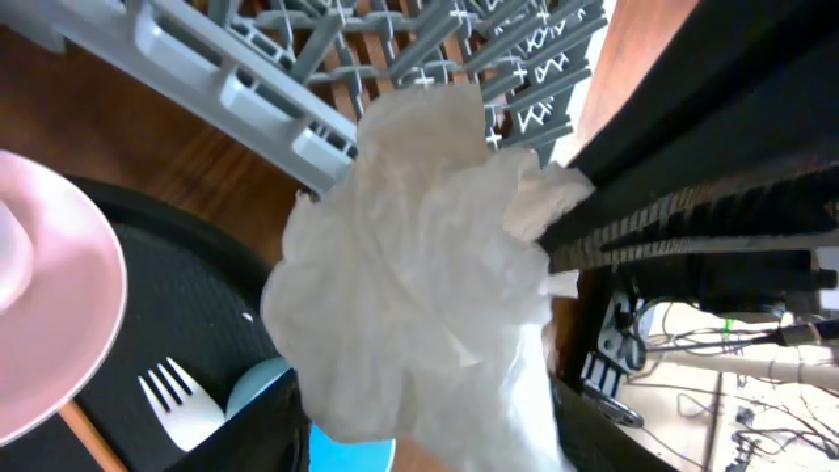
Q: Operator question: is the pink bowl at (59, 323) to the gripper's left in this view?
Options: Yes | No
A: Yes
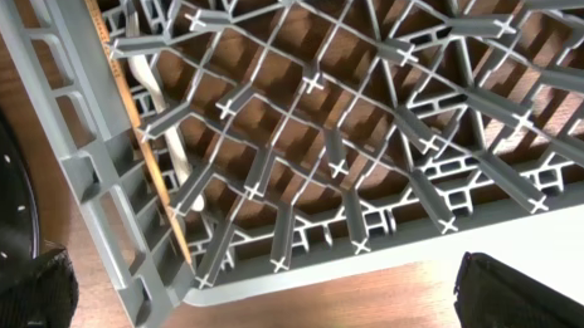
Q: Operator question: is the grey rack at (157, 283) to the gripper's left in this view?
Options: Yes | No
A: Yes
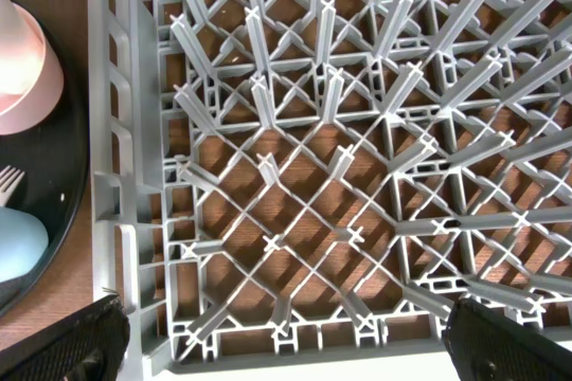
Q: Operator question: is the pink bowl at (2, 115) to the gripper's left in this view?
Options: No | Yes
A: Yes
